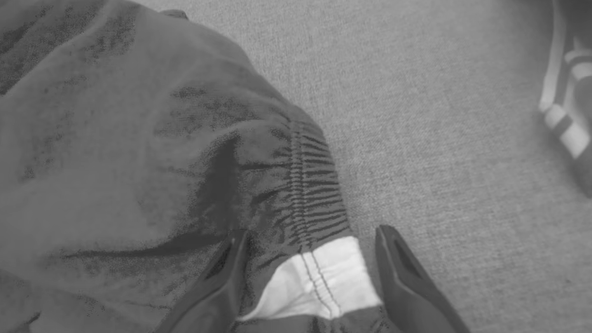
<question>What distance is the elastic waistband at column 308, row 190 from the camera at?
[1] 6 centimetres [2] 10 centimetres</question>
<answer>2</answer>
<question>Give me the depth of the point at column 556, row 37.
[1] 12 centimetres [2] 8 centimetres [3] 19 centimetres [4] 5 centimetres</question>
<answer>1</answer>
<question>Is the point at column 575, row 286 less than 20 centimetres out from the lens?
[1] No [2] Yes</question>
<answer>2</answer>
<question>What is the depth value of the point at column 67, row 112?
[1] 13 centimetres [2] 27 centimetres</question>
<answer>1</answer>
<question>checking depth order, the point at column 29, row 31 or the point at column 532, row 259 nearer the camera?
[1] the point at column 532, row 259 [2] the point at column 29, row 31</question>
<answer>1</answer>
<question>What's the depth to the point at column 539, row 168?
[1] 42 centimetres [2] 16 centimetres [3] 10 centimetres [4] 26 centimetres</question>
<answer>3</answer>
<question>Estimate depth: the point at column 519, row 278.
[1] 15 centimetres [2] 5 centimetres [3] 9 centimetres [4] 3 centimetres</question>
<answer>3</answer>
